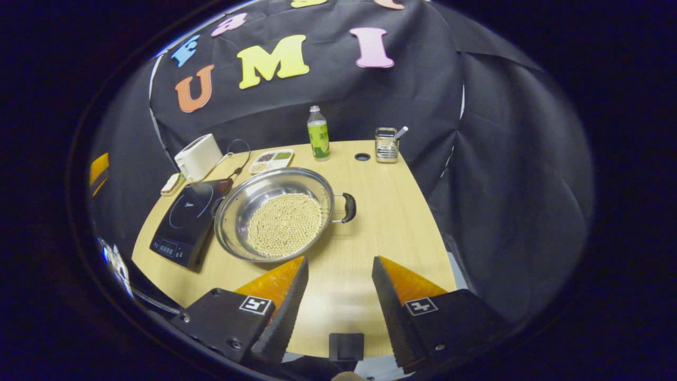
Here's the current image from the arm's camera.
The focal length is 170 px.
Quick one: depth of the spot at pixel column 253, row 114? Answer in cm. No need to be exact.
roughly 67cm

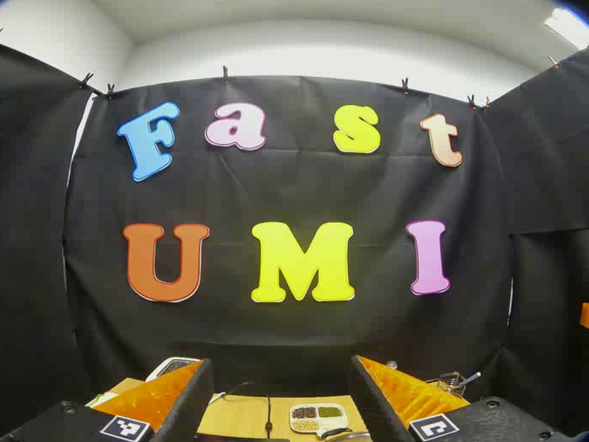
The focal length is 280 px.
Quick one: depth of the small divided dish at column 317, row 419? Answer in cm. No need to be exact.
roughly 53cm

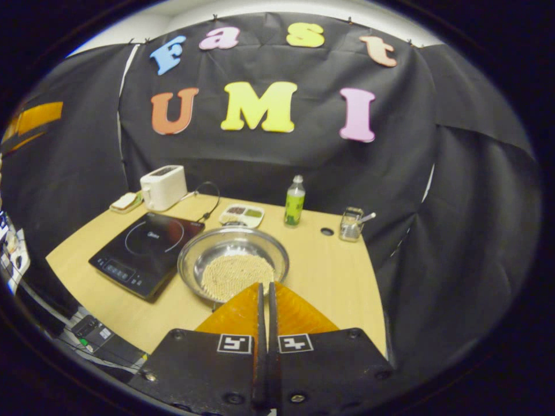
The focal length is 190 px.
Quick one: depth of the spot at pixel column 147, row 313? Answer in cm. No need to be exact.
roughly 28cm

